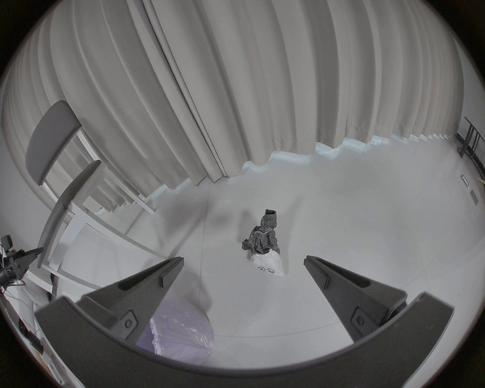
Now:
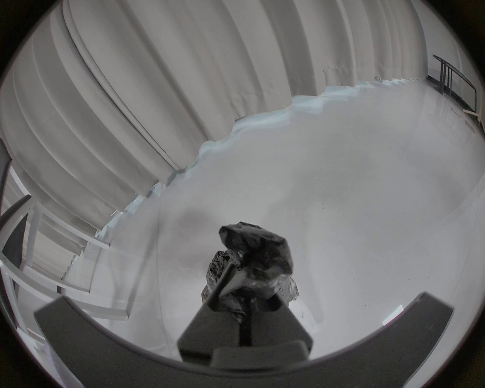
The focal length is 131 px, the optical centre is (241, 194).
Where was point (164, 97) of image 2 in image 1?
[232, 129]
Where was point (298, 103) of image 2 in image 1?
[320, 150]
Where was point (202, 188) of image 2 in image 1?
[241, 194]
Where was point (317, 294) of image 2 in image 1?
[287, 262]
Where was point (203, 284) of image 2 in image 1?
[233, 246]
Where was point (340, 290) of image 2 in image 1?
[298, 264]
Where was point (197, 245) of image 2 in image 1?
[234, 226]
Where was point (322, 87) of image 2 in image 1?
[340, 141]
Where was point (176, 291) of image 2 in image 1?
[215, 248]
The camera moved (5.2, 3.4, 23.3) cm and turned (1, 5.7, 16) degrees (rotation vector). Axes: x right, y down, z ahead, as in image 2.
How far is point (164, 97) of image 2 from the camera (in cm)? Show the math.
Same point in image 1: (232, 129)
Lens distortion: too large to triangulate
Depth by eye ≈ 28.5 cm
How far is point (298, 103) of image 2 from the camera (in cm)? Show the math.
Same point in image 1: (320, 150)
Lens distortion: too large to triangulate
Depth by eye ≈ 42.8 cm
